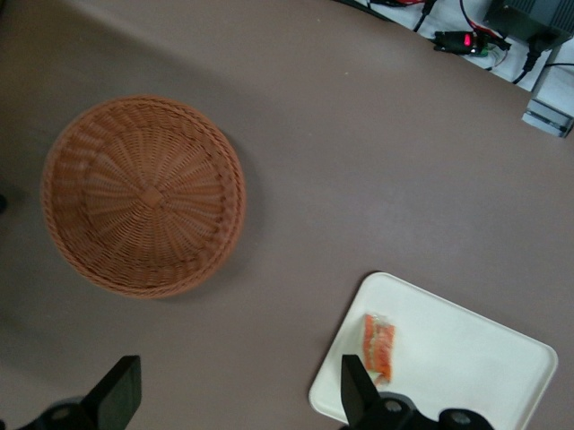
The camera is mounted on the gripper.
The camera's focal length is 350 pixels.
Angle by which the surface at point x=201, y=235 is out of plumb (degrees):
87°
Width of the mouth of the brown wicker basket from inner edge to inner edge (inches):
10.8 inches
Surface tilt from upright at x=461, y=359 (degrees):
90°
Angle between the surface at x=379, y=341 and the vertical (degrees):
21°
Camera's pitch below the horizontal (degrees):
86°
